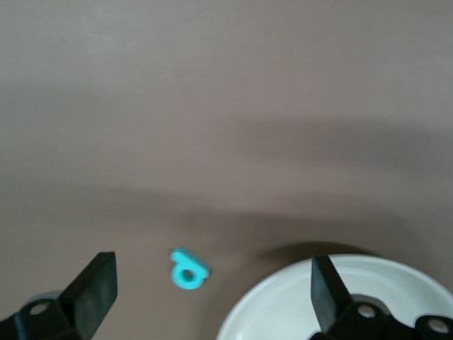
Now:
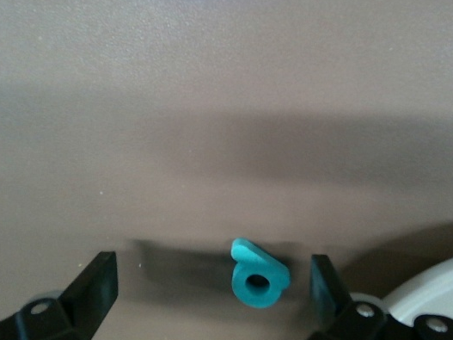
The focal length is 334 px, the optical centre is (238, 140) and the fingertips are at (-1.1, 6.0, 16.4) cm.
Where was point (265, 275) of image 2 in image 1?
[193, 270]
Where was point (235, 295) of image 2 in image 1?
[173, 281]
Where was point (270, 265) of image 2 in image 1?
[198, 264]
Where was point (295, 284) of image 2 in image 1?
[213, 275]
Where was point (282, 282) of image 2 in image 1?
[204, 274]
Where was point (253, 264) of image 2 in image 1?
[186, 263]
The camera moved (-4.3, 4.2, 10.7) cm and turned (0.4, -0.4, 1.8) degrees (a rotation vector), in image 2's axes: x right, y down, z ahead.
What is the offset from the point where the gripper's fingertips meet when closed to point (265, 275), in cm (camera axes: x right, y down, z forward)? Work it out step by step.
In image 1: (193, 270)
Lens distortion: small
Without the rotation = (193, 270) rotated by (-0.4, 0.4, -1.8) degrees = (199, 274)
Disparity in x = 199 − 265 = -66 px
Pixels from centre = 199 − 238 = -39 px
Depth = (focal length × move right − pixels from centre × move ahead) ÷ disparity = (334 × (-4.3) − (-39) × 10.7) ÷ (-66) = (-1436.2 − (-417.3)) ÷ (-66) = -1018.9 ÷ (-66) = 15.4 cm
Right of the camera = (x − centre x) × depth ÷ focal length = (265 − 238) × 15.4 ÷ 334 = 1.2 cm
Down from the camera = (y − centre y) × depth ÷ focal length = (275 − 140) × 15.4 ÷ 334 = 6.2 cm
From the fingertips = (right, down, depth) − fingertips = (1.2, 6.2, 15.4) − (-1.1, 6.0, 16.4) = (2.3, 0.2, -1.0) cm
Between the fingers? maybe
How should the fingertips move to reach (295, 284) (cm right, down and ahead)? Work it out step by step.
In image 1: (213, 275)
Lens distortion: small
Without the rotation = (213, 275) rotated by (-0.4, 0.4, -1.8) degrees = (220, 278)
Disparity in x = 220 − 295 = -75 px
Pixels from centre = 220 − 238 = -18 px
Depth = (focal length × move right − pixels from centre × move ahead) ÷ disparity = (334 × (-4.3) − (-18) × 10.7) ÷ (-75) = (-1436.2 − (-192.6)) ÷ (-75) = -1243.6 ÷ (-75) = 16.6 cm
Right of the camera = (x − centre x) × depth ÷ focal length = (295 − 238) × 16.6 ÷ 334 = 2.8 cm
Down from the camera = (y − centre y) × depth ÷ focal length = (284 − 140) × 16.6 ÷ 334 = 7.2 cm
From the fingertips = (right, down, depth) − fingertips = (2.8, 7.2, 16.6) − (-1.1, 6.0, 16.4) = (3.9, 1.2, 0.2) cm
Between the fingers? maybe
